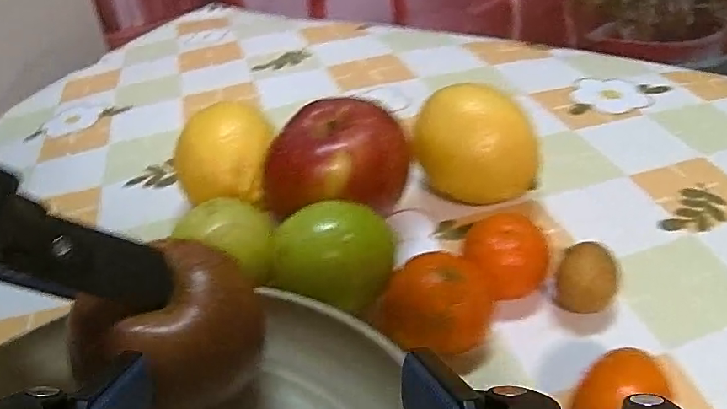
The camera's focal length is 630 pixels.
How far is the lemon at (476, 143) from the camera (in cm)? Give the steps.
Physical size ≈ 5.6 cm
Endpoints: (476, 83), (476, 204)
Size in pixels = 204 - 83 = 121 px
Depth = focal length × physical size / size in pixels = 630 × 5.6 / 121 = 29.2 cm
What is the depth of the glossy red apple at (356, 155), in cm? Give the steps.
Physical size ≈ 6.2 cm
Endpoints: (265, 160), (409, 153)
Size in pixels = √((409 - 265)² + (160 - 153)²) = 144 px
Depth = focal length × physical size / size in pixels = 630 × 6.2 / 144 = 27.1 cm
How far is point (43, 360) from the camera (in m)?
0.23
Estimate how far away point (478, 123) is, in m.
0.27
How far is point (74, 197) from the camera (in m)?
0.38
